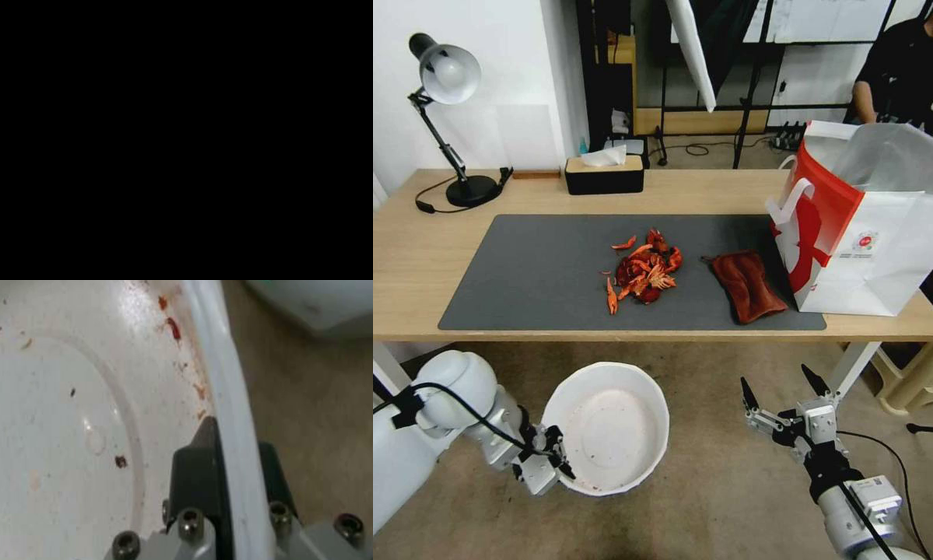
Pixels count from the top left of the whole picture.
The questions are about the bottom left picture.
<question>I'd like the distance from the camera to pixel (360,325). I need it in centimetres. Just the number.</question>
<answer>53.8</answer>
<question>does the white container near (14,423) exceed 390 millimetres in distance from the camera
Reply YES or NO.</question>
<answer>NO</answer>
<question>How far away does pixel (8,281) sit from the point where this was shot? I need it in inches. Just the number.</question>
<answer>7.8</answer>
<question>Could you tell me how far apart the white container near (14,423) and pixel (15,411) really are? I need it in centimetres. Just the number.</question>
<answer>0.5</answer>
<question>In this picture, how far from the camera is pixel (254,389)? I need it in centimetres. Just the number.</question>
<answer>70.4</answer>
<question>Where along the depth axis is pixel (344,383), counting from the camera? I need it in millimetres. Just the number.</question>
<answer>655</answer>
